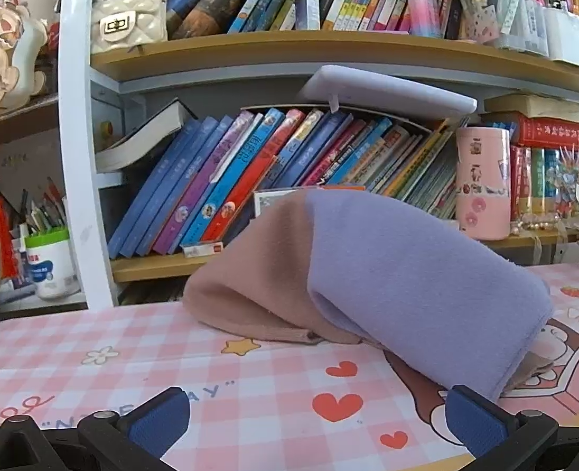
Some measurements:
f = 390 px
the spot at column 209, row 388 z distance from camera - 284mm
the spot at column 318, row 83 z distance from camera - 485mm
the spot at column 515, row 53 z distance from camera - 492mm
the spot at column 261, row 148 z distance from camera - 567mm
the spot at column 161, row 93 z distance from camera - 701mm
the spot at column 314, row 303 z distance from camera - 317mm
